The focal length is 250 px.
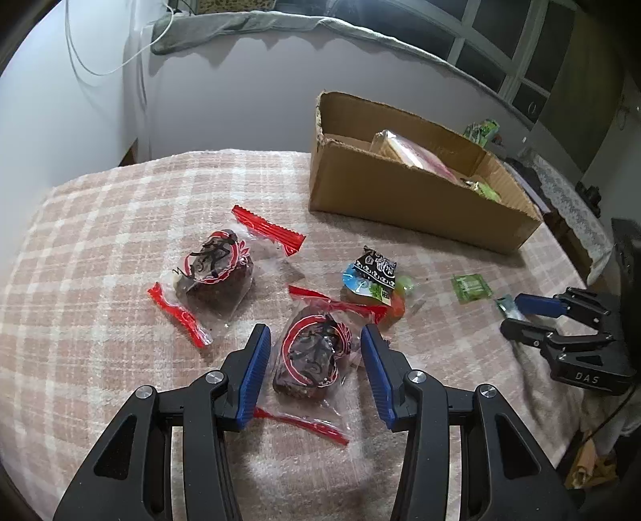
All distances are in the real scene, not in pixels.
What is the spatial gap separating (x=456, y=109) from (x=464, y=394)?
37.21 inches

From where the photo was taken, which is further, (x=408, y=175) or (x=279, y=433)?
(x=408, y=175)

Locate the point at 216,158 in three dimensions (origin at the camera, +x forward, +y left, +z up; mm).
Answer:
(219, 101, 110)

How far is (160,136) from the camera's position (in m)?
0.507

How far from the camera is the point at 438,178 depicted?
155 mm

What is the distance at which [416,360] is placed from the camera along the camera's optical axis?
0.138m

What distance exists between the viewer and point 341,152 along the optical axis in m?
0.151

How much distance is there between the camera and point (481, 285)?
7.22 inches

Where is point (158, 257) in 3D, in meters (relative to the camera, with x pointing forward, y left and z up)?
(0.146, 0.108, 0.006)

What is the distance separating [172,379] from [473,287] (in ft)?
0.746

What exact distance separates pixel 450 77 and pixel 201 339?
91.9 cm

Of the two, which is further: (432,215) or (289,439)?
(432,215)

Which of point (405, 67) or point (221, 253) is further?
point (405, 67)

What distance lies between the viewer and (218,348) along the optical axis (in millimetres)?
122

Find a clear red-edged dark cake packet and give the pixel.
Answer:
[310, 357]

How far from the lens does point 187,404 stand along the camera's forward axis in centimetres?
6.0

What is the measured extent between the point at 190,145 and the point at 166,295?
24.54 inches

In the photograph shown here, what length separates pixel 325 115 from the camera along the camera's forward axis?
268mm
